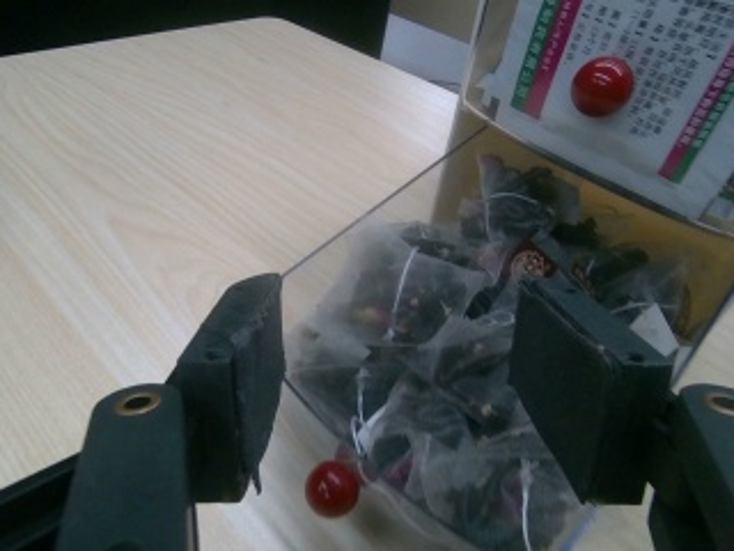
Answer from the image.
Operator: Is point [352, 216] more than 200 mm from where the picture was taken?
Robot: yes
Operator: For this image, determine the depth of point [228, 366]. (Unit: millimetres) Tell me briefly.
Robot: The z-distance from the camera to point [228, 366] is 69 mm.
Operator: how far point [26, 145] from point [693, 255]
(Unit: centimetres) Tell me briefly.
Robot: Point [693, 255] lies at a distance from point [26, 145] of about 39.4 cm.
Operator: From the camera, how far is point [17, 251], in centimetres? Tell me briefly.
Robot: The estimated depth of point [17, 251] from the camera is 26.0 cm.
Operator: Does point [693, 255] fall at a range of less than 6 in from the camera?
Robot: no
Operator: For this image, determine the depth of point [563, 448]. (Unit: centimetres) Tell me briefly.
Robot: From the viewpoint of this photo, point [563, 448] is 8.3 cm away.
